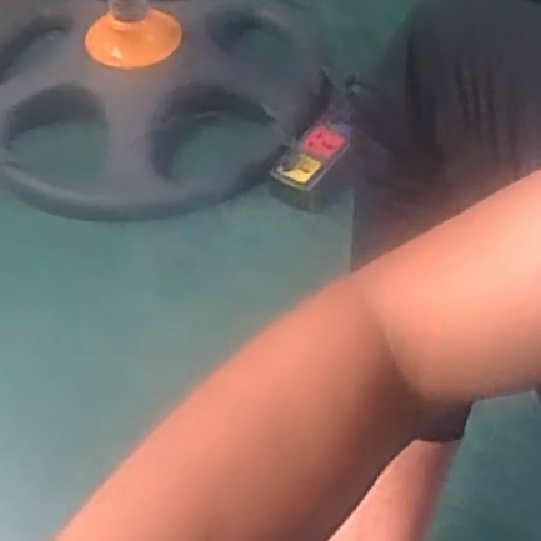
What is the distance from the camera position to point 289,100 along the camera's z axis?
1.142m

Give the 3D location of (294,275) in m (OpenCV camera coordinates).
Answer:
(0.029, 0.006, 1.037)

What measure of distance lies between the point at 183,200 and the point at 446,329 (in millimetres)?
763

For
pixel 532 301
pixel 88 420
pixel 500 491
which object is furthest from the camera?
pixel 88 420

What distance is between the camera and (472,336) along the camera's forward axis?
0.324 metres

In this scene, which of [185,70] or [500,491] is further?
[185,70]

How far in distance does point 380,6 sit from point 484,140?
27.9cm

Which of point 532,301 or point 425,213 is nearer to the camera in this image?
point 532,301

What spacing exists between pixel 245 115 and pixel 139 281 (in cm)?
27.5

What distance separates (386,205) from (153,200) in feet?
0.991

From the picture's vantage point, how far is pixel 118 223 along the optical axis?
1034 millimetres

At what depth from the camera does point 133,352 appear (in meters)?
0.959

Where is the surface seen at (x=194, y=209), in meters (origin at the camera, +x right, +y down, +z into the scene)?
(-0.096, -0.077, 1.058)

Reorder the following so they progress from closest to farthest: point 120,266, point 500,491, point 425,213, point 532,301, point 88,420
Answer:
1. point 532,301
2. point 500,491
3. point 88,420
4. point 120,266
5. point 425,213

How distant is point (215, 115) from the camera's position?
110.4 cm

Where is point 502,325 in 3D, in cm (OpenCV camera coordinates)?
(8.8, 2.1, 31.6)

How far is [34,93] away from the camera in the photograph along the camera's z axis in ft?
3.584

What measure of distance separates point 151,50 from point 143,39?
0.018 metres

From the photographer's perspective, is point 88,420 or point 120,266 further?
point 120,266

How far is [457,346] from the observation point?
32.8cm

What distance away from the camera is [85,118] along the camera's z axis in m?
1.081

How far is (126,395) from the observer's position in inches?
36.40
